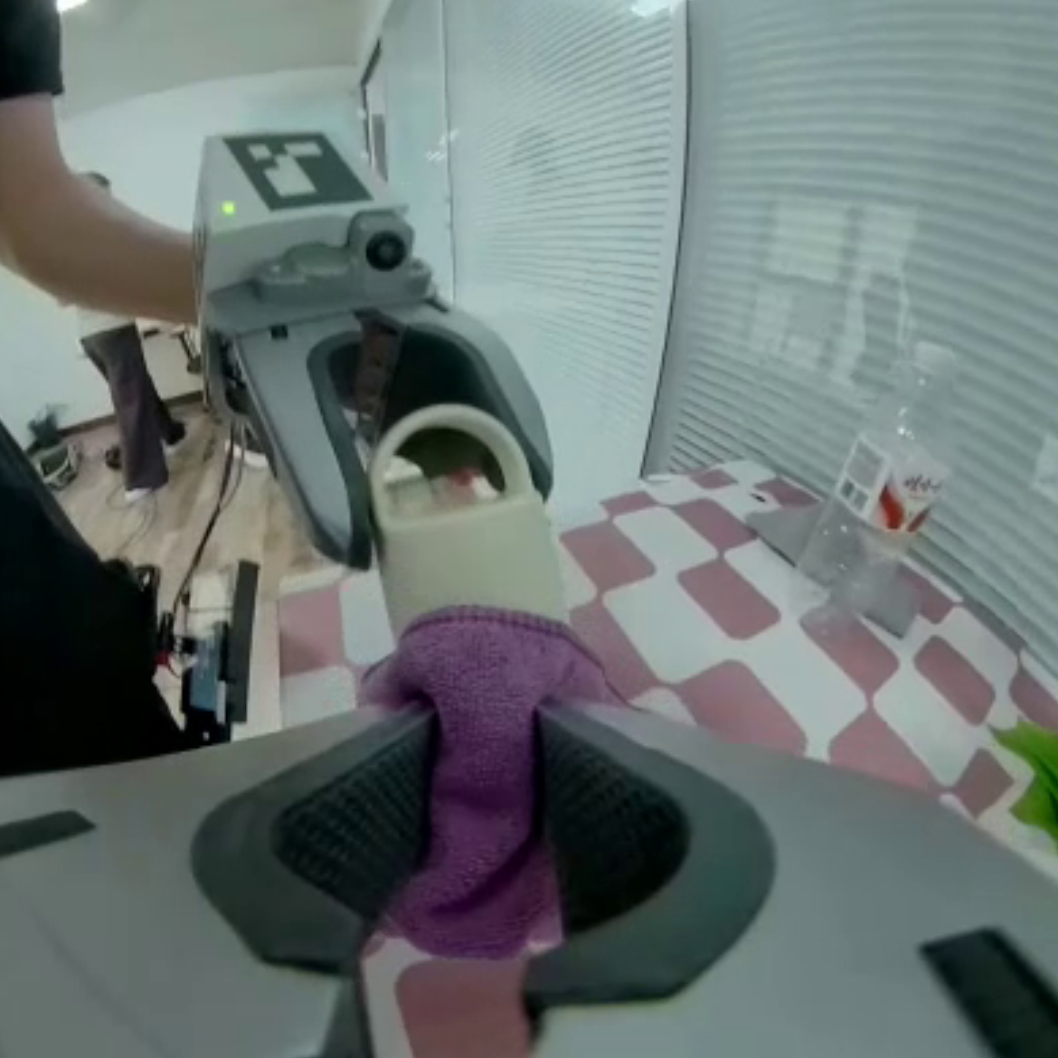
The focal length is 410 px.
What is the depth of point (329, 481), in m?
0.115
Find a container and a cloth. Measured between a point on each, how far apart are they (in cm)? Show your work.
Container: pixel (465, 522), depth ≈ 11.1 cm
Cloth: pixel (476, 763), depth ≈ 9.4 cm
Difference across the image ≈ 6.2 cm
Depth difference = 11.1 - 9.4 = 1.7 cm
Total distance = sqrt(difference across the image^2 + depth difference^2) = sqrt(6.2^2 + 1.7^2) = 6.4 cm
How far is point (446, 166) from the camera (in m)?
1.249
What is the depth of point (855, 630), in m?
0.274
